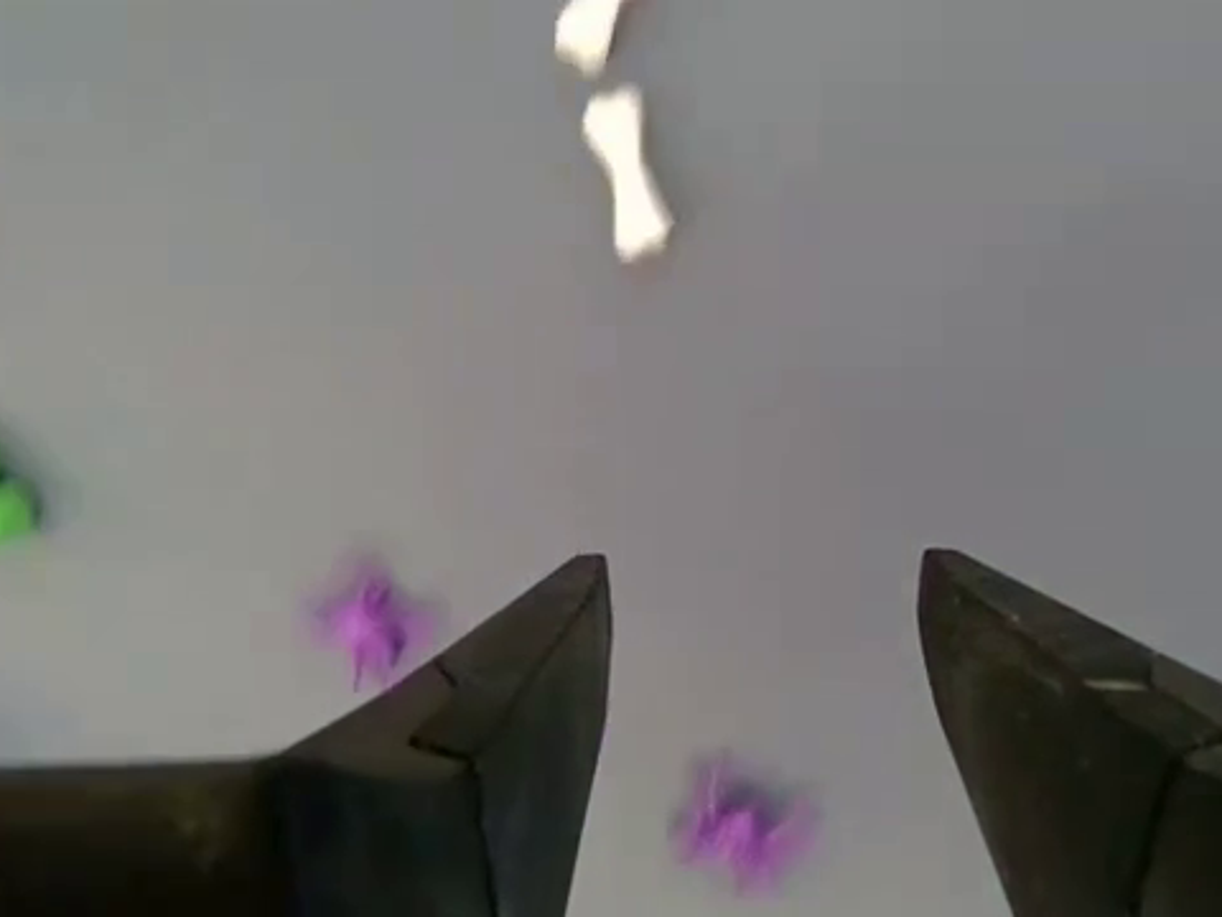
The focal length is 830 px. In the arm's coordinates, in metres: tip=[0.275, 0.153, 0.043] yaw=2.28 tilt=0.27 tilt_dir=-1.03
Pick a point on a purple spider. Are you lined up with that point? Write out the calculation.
Purple spider: pixel (739, 829)
Spot straight below the gripper: (819, 489)
Offset right in the picture ≈ -0.013 m
Offset up in the picture ≈ -0.077 m
Picture right, in the arm's axes = (cos(yaw), sin(yaw)) = (cos(2.28), sin(2.28)) = (-0.651, 0.759)
Picture up, in the arm's axes = (-sin(yaw), cos(yaw)) = (-0.759, -0.651)
Move = offset right * picture right + offset up * picture up = -0.013 * (-0.651, 0.759) + (-0.077) * (-0.759, -0.651) = (0.067, 0.040) m
Goal = tip + move = (0.275, 0.153) + (0.067, 0.040) = (0.342, 0.193) m
Distance to move = sqrt(0.067^2 + 0.040^2) = 0.078 m
Lined up (within 0.02 m)? 0.078 >= 0.02, so no
